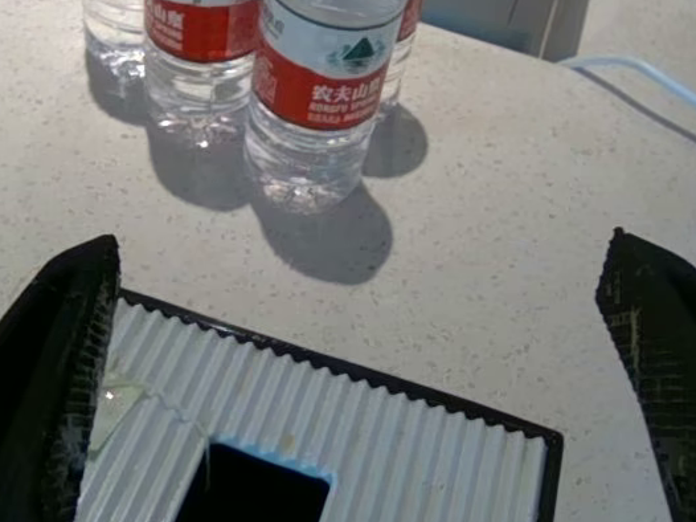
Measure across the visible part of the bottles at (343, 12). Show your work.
True size ≈ 5.9 cm
Edge pixels: (262, 1), (401, 20)
Size in pixels = √((401 - 262)² + (20 - 1)²) = 140 px
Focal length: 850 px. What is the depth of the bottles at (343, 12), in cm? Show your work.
Distance = focal length × true size / size in pixels = 850 × 5.9 / 140 = 35.8 cm
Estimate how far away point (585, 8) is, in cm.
58.4
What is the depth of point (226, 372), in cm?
20.9
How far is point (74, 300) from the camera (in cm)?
10.6
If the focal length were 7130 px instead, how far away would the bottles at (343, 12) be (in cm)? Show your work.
Distance = focal length × true size / size in pixels = 7130 × 5.9 / 140 = 300.5 cm
